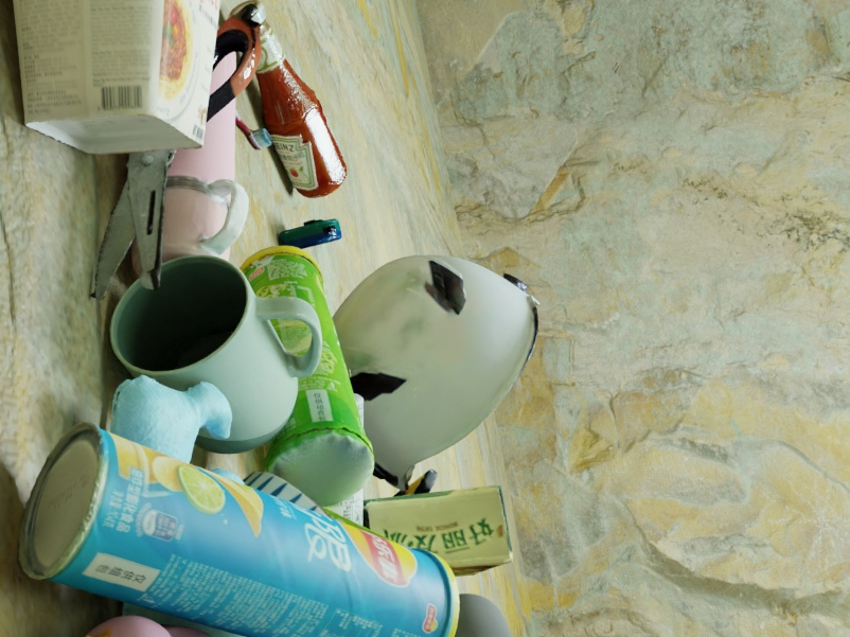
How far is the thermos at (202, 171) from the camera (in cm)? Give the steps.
Opposite edges: (230, 53), (222, 258)
True span across the view ≈ 13.2 cm
Apparent span = √((230 - 222)² + (258 - 53)²) = 205 px
Focal length ≈ 970 px
Distance from the camera = focal length · true span / apparent span = 970 · 13.2 / 205 = 62.5 cm
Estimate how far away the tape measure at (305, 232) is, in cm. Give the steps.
Opposite edges: (277, 242), (340, 227)
True span across the view ≈ 6.2 cm
Apparent span = √((340 - 277)² + (242 - 227)²) = 65 px
Distance from the camera = focal length · true span / apparent span = 970 · 6.2 / 65 = 92.5 cm
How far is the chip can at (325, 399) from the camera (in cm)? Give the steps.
Opposite edges: (292, 246), (322, 506)
True span across the view ≈ 18.6 cm
Apparent span = √((322 - 292)² + (506 - 246)²) = 262 px
Distance from the camera = focal length · true span / apparent span = 970 · 18.6 / 262 = 68.9 cm
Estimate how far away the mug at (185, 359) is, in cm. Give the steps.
Opposite edges: (116, 304), (295, 402)
True span across the view ≈ 12.1 cm
Apparent span = √((295 - 116)² + (402 - 304)²) = 204 px
Distance from the camera = focal length · true span / apparent span = 970 · 12.1 / 204 = 57.5 cm
